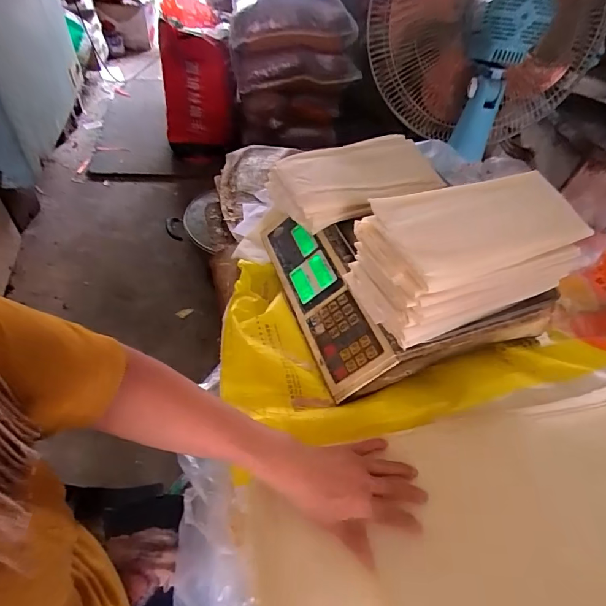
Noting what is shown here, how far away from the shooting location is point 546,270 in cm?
47.3

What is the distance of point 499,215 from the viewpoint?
44.8 centimetres

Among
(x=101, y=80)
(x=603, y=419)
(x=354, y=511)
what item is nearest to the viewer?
(x=354, y=511)

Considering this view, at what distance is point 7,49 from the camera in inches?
50.26

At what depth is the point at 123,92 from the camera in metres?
2.050

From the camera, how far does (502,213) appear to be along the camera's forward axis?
453 millimetres

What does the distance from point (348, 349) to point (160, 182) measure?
136.1 centimetres

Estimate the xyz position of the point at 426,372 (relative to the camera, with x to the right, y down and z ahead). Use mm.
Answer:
(165, 93, 541)

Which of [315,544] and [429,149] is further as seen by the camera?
[429,149]

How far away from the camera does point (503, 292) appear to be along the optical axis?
0.458 metres

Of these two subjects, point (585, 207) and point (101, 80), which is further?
point (101, 80)

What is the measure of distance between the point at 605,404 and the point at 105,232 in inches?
59.49

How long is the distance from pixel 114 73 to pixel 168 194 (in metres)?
1.042

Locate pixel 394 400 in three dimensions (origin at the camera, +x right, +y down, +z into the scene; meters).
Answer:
(0.115, 0.123, 0.509)

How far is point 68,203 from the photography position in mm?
1535

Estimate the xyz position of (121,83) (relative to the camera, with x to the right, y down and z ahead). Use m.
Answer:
(-0.930, -1.124, 2.069)

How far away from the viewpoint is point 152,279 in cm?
130.3

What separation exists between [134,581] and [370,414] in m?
0.319

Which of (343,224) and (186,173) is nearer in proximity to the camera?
(343,224)

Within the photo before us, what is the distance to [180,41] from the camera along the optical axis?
4.697 ft

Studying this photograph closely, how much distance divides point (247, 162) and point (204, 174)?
33.39 inches

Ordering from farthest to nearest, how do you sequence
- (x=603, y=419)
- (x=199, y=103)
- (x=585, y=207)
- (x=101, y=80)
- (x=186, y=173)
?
(x=101, y=80)
(x=186, y=173)
(x=199, y=103)
(x=585, y=207)
(x=603, y=419)

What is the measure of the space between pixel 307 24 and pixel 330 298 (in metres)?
1.302
